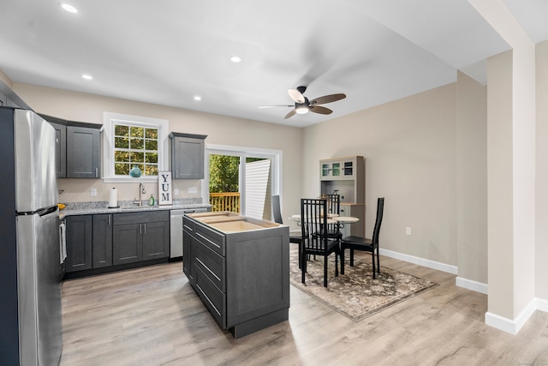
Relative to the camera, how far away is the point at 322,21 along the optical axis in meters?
2.31

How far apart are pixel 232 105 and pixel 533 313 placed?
494 centimetres

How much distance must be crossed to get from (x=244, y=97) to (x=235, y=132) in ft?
4.51

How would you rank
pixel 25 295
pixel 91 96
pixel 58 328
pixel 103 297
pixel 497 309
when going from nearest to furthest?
pixel 25 295 → pixel 58 328 → pixel 497 309 → pixel 103 297 → pixel 91 96

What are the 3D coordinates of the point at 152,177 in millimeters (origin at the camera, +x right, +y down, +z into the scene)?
(-2231, -110, 4629)

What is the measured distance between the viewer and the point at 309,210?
3545 mm

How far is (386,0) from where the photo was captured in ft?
5.41

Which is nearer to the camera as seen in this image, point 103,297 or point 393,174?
point 103,297

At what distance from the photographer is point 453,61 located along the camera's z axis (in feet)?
7.96

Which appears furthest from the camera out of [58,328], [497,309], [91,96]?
[91,96]

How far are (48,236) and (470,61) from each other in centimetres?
375

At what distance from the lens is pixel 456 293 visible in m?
3.02

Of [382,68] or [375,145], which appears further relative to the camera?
[375,145]

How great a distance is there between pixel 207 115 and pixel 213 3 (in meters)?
3.29

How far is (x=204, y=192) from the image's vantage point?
5.18 metres

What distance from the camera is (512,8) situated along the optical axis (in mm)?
2107

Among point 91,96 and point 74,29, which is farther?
point 91,96

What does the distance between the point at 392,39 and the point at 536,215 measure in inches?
93.0

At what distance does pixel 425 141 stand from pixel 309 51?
256 cm

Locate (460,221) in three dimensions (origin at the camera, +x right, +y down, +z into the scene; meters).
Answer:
(2.44, 0.50, 3.29)

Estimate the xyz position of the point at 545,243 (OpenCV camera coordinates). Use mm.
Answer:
(2785, 625, 2584)

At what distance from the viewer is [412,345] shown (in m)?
2.06

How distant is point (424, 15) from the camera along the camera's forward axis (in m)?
1.78
